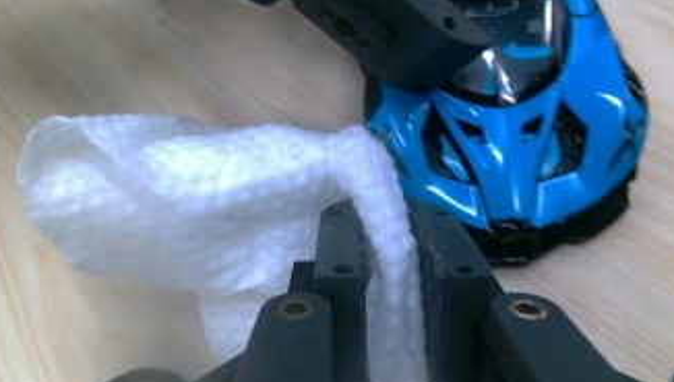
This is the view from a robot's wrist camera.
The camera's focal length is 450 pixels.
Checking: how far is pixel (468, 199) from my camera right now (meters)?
0.102
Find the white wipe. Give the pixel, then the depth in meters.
(176, 195), 0.092 m
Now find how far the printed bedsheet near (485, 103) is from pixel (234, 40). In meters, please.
printed bedsheet not visible
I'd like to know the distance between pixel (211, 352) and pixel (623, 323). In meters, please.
0.094
